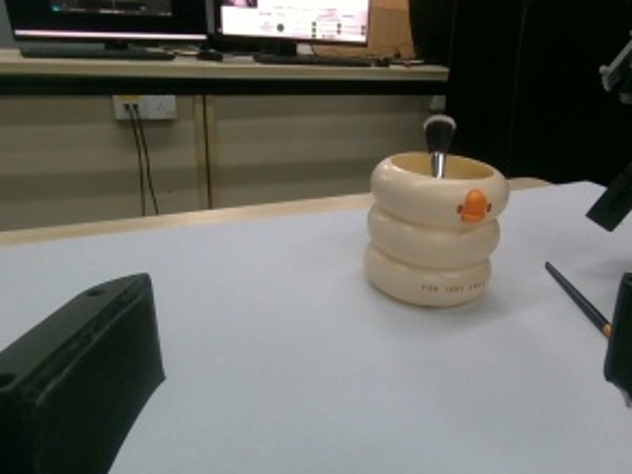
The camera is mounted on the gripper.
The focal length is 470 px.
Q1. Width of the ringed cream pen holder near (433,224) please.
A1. 9.7 cm

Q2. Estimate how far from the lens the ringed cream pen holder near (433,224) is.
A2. 32.0 cm

